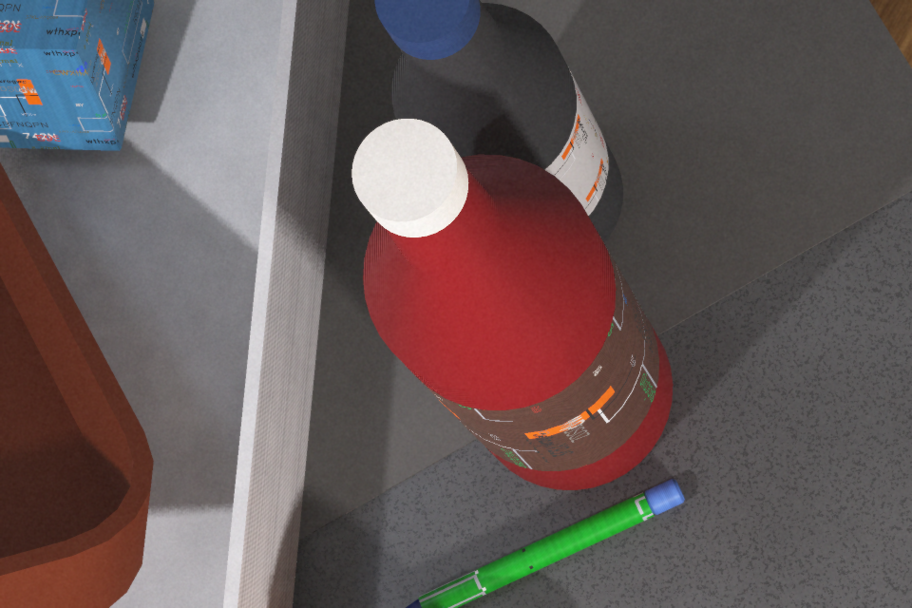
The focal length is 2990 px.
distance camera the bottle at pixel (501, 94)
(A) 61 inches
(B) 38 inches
(B)
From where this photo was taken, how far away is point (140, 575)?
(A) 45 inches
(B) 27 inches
(A)
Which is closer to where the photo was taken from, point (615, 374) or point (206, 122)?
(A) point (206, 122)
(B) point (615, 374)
(B)
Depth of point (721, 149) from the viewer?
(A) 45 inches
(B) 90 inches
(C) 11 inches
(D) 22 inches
(A)
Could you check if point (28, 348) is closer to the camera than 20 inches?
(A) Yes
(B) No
(B)
